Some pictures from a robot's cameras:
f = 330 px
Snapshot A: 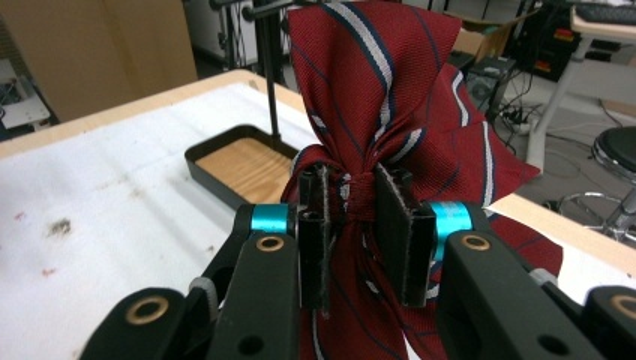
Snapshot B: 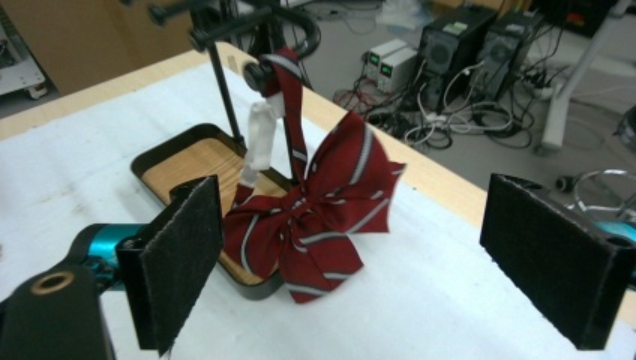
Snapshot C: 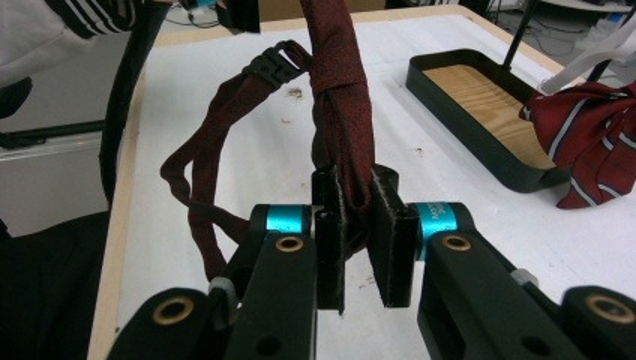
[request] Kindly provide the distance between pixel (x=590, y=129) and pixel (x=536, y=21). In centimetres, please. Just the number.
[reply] 260.7
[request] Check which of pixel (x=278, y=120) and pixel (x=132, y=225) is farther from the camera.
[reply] pixel (x=278, y=120)
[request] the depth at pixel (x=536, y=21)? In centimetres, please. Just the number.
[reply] 222.3
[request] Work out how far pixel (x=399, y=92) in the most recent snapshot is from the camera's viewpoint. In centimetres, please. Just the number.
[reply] 38.2
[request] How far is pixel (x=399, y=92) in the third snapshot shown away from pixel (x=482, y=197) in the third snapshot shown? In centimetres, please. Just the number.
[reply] 16.6
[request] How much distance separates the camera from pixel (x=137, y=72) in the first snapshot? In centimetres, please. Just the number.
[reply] 172.9
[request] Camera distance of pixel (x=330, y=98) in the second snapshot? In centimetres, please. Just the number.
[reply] 162.2
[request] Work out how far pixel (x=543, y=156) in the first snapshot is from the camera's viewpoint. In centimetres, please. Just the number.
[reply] 156.9
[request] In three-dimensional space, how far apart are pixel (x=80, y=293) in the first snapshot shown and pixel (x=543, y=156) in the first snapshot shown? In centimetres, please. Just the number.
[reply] 184.4
